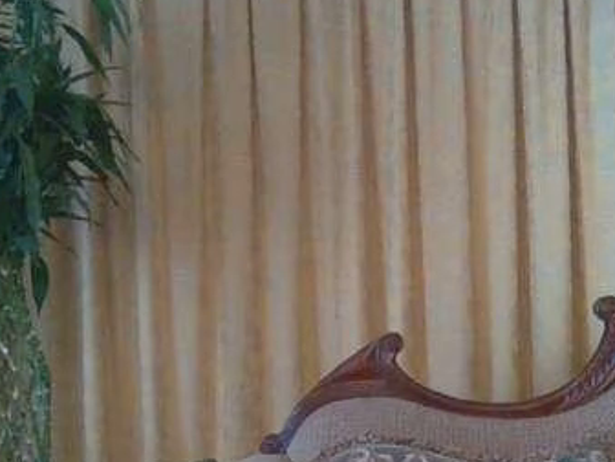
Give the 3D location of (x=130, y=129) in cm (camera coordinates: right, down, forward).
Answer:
(-58.8, -33.5, 250.5)

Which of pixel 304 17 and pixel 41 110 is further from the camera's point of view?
pixel 304 17

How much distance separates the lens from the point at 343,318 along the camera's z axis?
7.752ft

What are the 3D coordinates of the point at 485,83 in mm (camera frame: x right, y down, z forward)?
(581, -475, 2362)

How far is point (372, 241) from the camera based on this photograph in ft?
7.79

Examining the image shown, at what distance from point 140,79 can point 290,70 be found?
0.51m

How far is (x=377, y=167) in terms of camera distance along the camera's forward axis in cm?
239.1

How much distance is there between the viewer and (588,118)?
2272 millimetres

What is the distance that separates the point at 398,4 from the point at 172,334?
1322 mm

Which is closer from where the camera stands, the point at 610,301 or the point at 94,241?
the point at 610,301

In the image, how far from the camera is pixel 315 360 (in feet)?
7.81

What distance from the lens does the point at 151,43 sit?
99.63 inches

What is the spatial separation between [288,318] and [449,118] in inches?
33.10

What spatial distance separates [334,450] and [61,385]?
4.020 ft

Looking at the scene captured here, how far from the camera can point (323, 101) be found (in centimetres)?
243.8

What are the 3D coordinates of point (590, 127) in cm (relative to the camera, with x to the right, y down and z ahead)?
(89.6, -32.6, 226.7)

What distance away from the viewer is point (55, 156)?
6.247ft

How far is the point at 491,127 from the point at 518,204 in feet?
0.87

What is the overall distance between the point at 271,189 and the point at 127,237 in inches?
20.44

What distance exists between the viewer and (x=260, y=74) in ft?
8.12

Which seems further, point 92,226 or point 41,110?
point 92,226
